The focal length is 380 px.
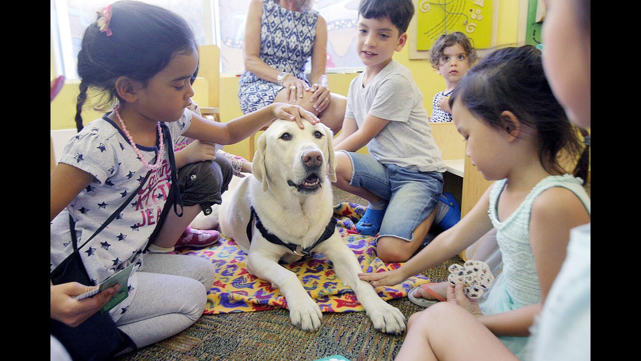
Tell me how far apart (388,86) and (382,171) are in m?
0.39

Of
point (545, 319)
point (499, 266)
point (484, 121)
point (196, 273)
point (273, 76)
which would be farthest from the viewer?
point (273, 76)

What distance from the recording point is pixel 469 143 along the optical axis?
20.0 inches

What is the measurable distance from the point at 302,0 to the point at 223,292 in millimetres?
1676

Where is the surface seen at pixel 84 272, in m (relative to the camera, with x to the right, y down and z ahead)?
(-0.47, 0.18, 0.75)

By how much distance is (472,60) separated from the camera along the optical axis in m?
0.71

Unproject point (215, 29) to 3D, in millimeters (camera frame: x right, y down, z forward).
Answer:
(-202, -290, 729)

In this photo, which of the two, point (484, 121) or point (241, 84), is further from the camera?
point (241, 84)

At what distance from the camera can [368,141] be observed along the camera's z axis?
1.83 meters

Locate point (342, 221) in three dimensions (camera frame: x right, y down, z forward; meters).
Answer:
(0.12, 0.22, 2.03)

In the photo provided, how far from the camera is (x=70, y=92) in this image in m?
0.68

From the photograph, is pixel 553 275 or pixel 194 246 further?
pixel 194 246

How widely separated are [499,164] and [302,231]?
966 millimetres

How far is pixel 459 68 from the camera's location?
232 cm

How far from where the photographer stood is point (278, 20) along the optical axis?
2182mm

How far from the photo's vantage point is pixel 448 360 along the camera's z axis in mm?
596

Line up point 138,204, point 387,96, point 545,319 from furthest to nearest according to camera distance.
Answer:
point 387,96 > point 138,204 > point 545,319

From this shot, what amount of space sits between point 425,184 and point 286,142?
0.72m

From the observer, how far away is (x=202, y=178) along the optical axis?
1432mm

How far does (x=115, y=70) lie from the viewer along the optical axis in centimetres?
79

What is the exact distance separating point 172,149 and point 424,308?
0.88 meters

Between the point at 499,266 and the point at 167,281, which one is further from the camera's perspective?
the point at 167,281

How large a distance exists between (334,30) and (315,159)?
2556 millimetres
